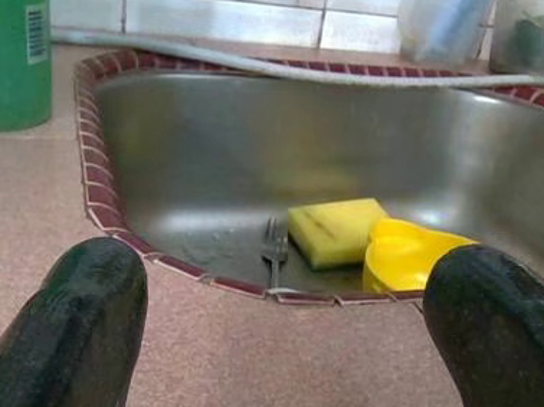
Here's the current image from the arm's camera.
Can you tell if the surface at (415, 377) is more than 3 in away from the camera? yes
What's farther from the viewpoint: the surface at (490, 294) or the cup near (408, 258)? cup near (408, 258)
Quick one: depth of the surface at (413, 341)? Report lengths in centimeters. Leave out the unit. 17.4
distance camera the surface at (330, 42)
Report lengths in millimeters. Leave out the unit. 592
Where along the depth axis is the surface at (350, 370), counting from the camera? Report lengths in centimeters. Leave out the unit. 15.8
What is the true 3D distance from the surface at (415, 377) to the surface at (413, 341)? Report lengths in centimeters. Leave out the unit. 1.6
